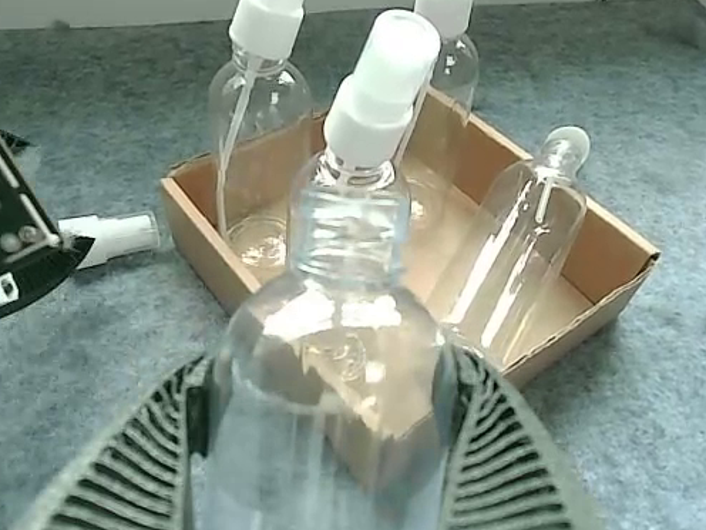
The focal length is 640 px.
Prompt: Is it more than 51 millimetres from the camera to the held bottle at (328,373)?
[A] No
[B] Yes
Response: [B] Yes

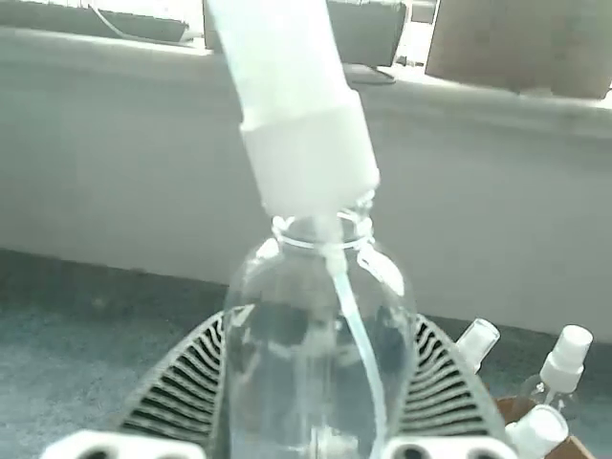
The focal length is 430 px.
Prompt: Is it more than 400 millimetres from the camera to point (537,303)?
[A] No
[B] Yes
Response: [B] Yes

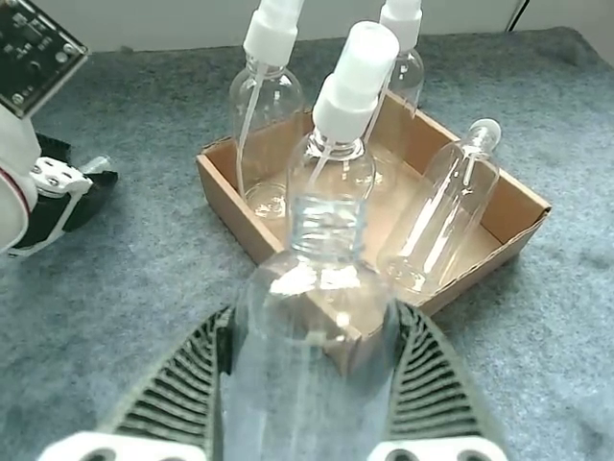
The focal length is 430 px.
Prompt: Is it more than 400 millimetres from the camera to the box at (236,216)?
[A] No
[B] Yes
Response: [A] No

